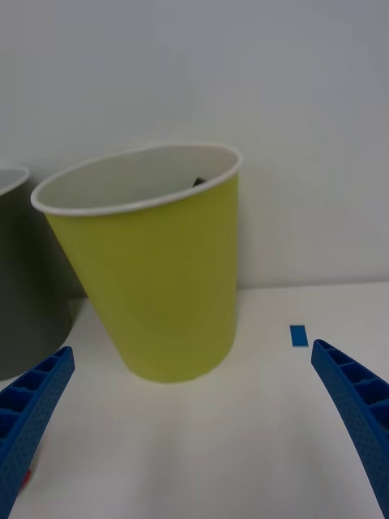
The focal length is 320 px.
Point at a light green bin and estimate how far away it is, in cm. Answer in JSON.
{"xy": [158, 268], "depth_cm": 26.9}
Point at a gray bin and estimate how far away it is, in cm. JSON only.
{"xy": [21, 285], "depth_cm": 37.4}
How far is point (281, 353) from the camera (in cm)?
38.4
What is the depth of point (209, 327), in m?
0.338
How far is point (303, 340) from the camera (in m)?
0.398
